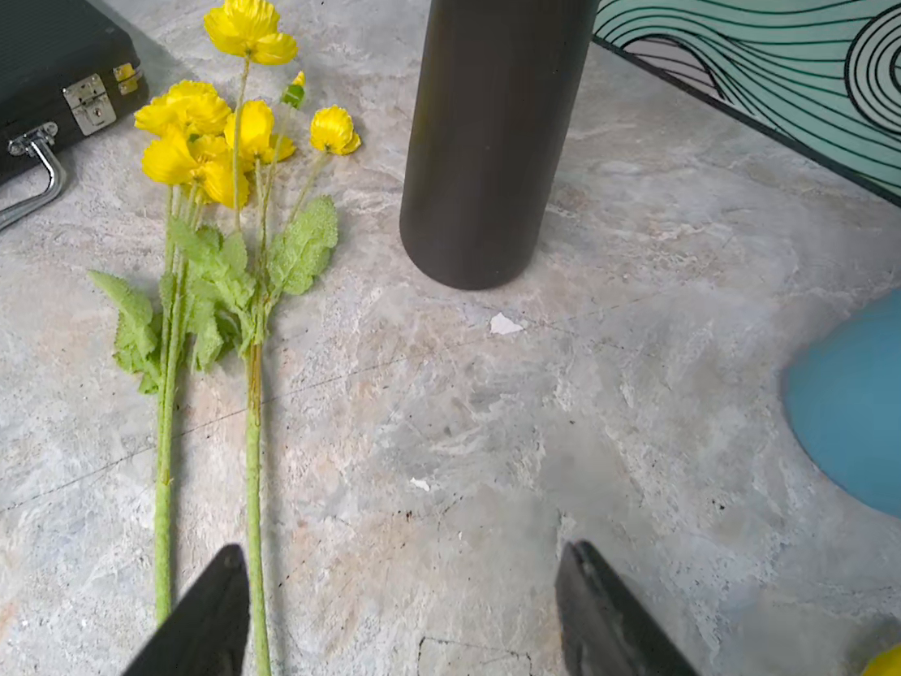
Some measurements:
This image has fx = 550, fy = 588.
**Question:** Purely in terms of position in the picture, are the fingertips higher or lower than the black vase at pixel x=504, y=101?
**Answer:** lower

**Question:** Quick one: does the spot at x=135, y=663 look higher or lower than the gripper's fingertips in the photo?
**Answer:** lower

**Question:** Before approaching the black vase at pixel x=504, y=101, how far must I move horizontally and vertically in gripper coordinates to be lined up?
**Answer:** right: 5.3 cm, up: 3.4 cm

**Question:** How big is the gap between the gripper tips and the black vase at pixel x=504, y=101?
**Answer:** 22.3 cm

